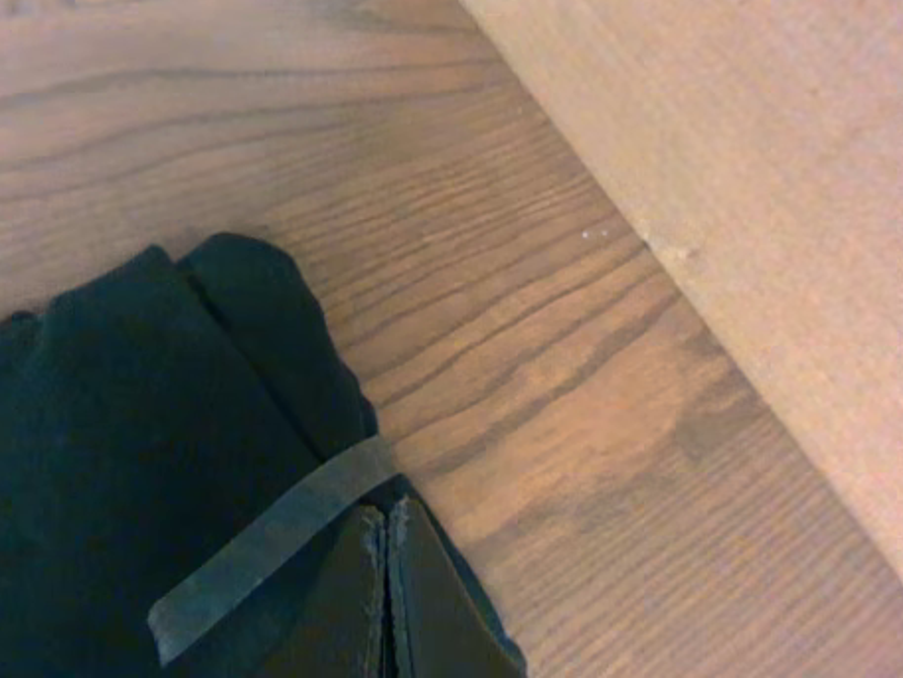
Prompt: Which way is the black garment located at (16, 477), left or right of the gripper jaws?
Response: left

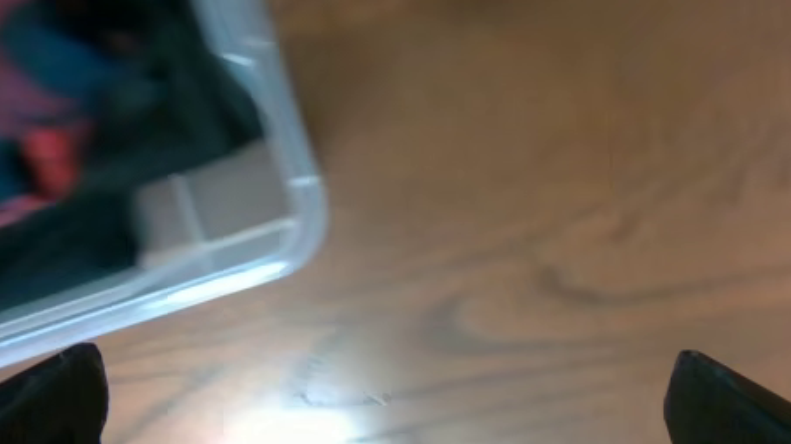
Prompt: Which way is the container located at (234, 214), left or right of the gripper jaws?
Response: left

